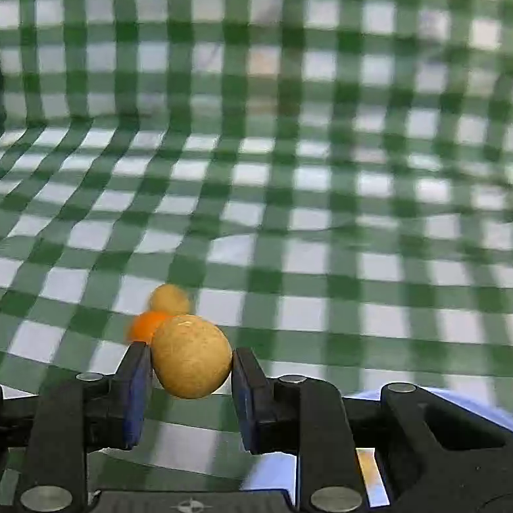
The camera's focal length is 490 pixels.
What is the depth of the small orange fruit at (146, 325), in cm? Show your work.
True size ≈ 2.7 cm
Opposite edges: (133, 341), (159, 311)
Size in the image = √((159 − 133)² + (341 − 311)²) = 40 px
Distance = focal length × true size ÷ size in the image = 490 × 2.7 ÷ 40 = 33.1 cm
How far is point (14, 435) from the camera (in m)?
0.085
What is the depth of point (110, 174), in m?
0.508
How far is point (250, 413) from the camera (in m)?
0.100
